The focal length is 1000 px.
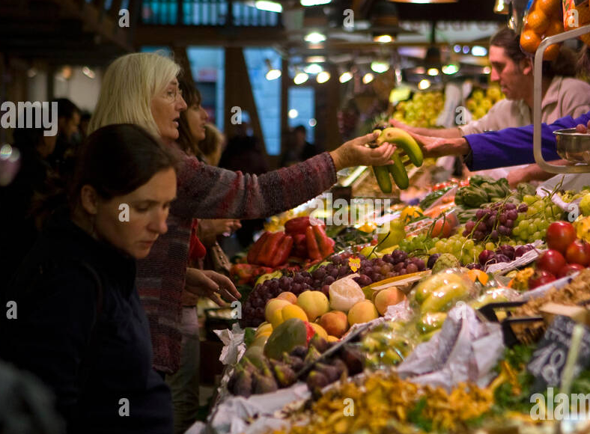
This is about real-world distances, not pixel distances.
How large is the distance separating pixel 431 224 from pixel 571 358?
2728 mm

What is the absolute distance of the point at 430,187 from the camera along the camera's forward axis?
827cm

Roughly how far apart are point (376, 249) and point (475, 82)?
696 centimetres

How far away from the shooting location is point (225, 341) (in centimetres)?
394

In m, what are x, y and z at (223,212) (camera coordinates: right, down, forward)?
(-0.26, -0.02, 3.64)

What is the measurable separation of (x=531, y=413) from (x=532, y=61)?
4.31 m

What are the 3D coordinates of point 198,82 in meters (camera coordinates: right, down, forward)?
(-2.30, -3.20, 24.04)

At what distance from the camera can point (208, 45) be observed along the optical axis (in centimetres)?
1907

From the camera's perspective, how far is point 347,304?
3808mm

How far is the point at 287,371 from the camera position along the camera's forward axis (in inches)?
110

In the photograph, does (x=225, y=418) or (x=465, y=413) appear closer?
(x=465, y=413)

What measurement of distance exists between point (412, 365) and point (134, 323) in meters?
0.72

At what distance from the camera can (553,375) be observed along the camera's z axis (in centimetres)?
209

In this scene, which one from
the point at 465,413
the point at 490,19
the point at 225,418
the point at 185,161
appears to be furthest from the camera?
the point at 490,19

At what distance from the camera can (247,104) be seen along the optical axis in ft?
66.7

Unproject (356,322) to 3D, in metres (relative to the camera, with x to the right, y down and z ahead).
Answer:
(0.23, 0.39, 3.67)

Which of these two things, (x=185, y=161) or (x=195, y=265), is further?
(x=195, y=265)

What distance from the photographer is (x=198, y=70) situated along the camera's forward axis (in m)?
24.9

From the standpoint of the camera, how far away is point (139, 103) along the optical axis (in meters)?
3.50

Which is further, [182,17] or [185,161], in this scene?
[182,17]

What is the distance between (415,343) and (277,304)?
116 centimetres

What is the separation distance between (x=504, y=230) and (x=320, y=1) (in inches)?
216

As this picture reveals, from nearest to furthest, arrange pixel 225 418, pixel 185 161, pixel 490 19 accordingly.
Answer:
pixel 225 418 < pixel 185 161 < pixel 490 19
